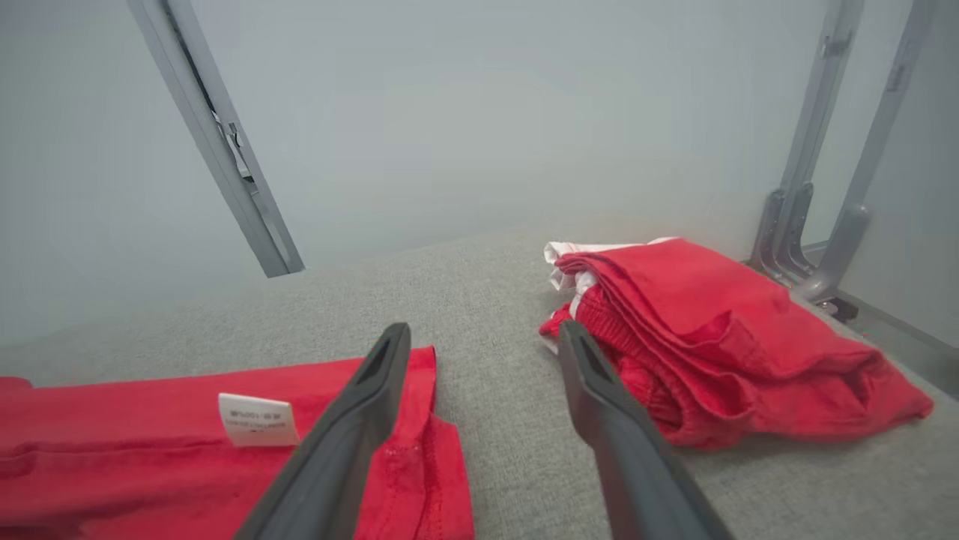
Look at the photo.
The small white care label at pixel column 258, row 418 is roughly 25 mm across.
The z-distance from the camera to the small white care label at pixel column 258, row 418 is 135 mm.
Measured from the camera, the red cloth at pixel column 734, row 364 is 147 mm away.
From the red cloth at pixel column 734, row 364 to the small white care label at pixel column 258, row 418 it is 185 mm.
